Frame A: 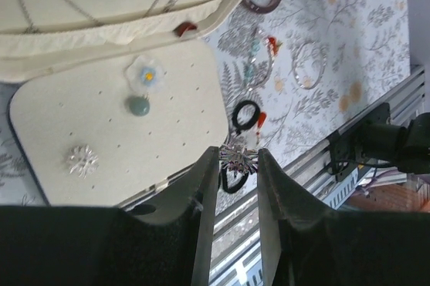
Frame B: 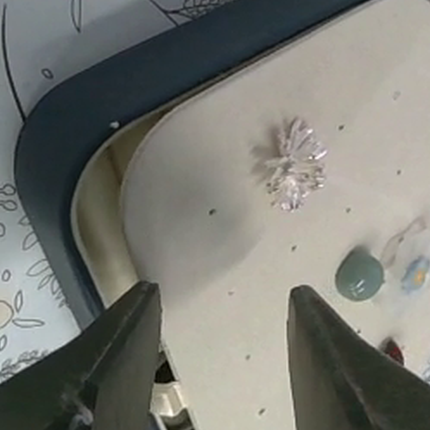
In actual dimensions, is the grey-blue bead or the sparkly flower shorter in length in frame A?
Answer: the grey-blue bead
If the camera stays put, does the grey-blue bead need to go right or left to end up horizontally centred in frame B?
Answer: left
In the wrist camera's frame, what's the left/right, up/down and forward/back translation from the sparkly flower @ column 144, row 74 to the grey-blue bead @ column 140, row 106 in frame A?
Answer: 0.3 cm left, 2.3 cm down, 0.0 cm back
